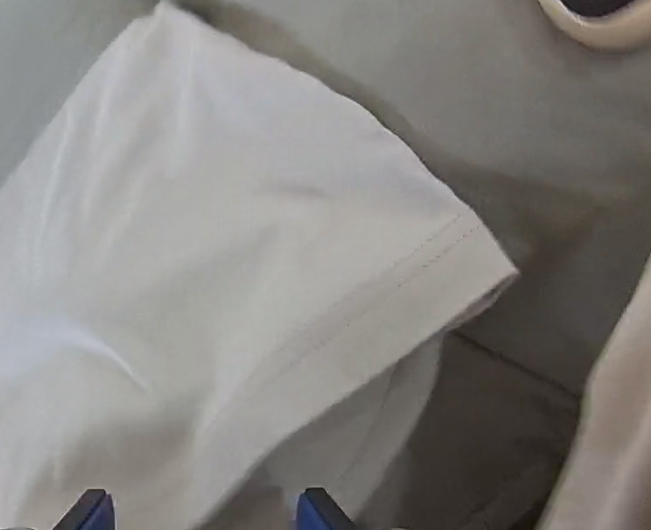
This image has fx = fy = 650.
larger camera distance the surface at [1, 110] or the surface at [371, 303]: the surface at [1, 110]
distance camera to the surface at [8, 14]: 0.502 m
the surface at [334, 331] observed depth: 0.157 m
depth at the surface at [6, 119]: 0.434 m
